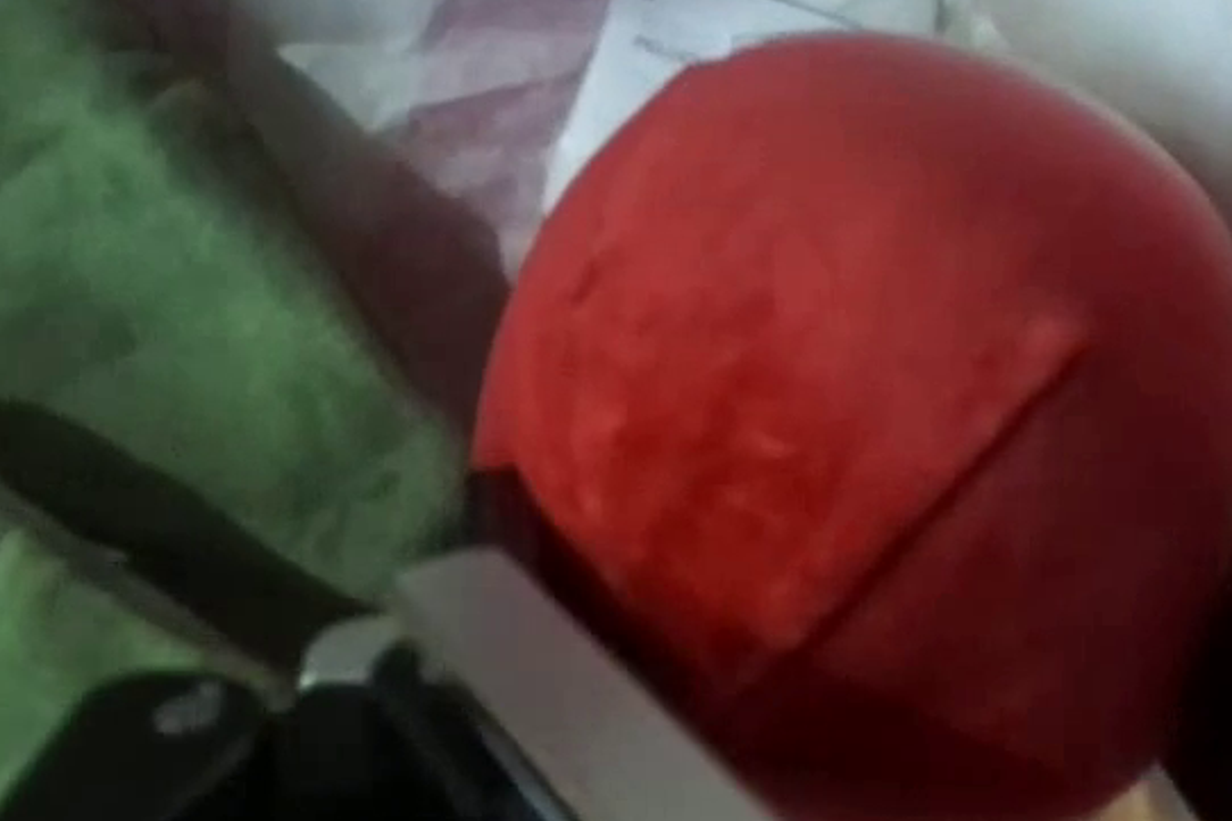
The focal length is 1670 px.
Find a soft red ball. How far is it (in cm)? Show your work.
Pixel: (867, 412)
Endpoints: (620, 131), (1178, 689)
Apparent size = √((1178 − 620)² + (689 − 131)²) = 789 px
Real size ≈ 6.4 cm
Depth = focal length × real size ÷ apparent size = 1670 × 6.4 ÷ 789 = 13.5 cm
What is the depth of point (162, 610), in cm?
15.5
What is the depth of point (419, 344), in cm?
19.4
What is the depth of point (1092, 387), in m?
0.123
